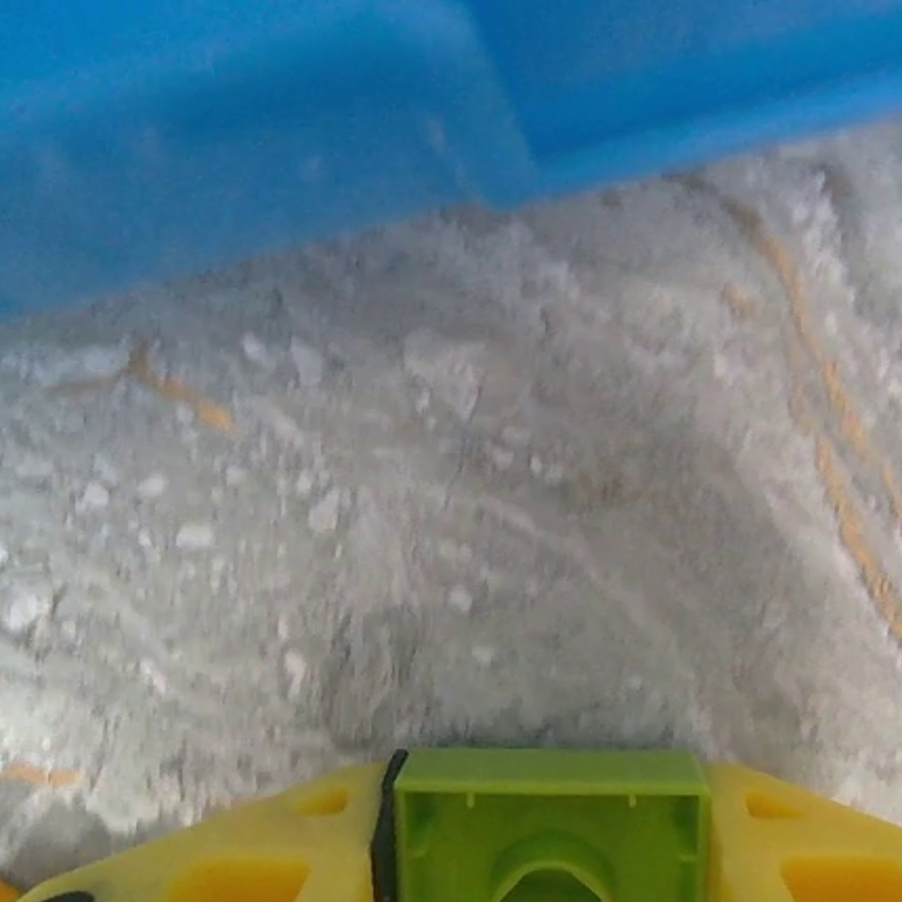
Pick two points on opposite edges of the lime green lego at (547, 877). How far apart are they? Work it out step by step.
Real span ≈ 3.0 cm
Edge pixels: (399, 877), (705, 877)
Span in pixels = 705 - 399 = 306 px
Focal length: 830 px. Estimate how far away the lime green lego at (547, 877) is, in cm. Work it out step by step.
Depth = focal length · real span / span in pixels = 830 · 3.0 / 306 = 8.1 cm
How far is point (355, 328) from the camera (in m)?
0.093
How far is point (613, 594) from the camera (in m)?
0.094
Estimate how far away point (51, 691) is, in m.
0.097
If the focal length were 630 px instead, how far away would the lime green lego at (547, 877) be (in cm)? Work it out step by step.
Depth = focal length · real span / span in pixels = 630 · 3.0 / 306 = 6.2 cm
